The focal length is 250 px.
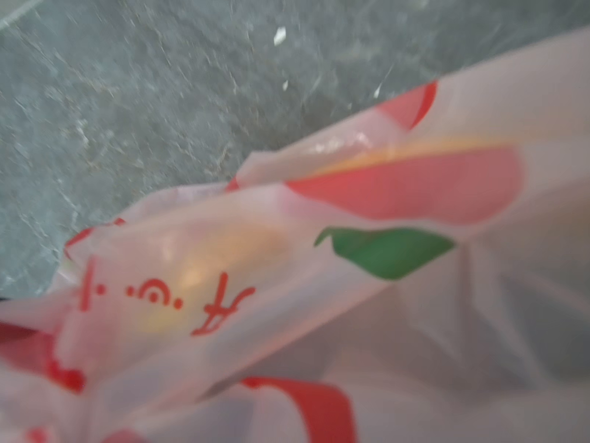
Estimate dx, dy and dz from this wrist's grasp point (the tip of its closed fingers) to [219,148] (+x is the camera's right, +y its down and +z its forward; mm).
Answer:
(-33, -93, 56)

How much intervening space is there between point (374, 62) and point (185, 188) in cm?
13.3

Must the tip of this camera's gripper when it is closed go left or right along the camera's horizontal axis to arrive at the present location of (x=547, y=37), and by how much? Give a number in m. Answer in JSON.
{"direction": "right", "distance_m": 0.144}

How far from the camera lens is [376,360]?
0.126 m

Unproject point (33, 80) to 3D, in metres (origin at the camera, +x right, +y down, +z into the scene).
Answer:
(-0.204, -0.104, 0.167)

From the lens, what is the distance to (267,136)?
14.9 cm

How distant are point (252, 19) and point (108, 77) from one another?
10.9 centimetres

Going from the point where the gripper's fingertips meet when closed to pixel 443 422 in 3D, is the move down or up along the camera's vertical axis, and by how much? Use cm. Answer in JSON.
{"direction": "down", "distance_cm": 3.2}

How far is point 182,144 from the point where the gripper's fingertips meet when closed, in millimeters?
127

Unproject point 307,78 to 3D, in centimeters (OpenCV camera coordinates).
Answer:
(0.6, -8.2, 15.4)

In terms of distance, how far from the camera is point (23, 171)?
6.08 inches

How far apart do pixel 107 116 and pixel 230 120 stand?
0.300ft

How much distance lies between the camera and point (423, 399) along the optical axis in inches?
4.75

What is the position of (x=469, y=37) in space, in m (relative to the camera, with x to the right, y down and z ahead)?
(0.095, -0.095, 0.152)

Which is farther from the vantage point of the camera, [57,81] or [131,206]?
[57,81]

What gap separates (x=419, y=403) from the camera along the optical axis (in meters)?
0.120

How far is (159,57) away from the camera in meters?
0.163

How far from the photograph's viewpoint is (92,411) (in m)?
0.065

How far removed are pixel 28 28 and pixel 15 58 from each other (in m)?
0.026

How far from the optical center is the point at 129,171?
0.150 meters

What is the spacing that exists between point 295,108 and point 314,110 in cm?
1.2

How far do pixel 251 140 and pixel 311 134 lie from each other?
0.118 ft

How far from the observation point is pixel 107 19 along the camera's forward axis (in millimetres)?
171
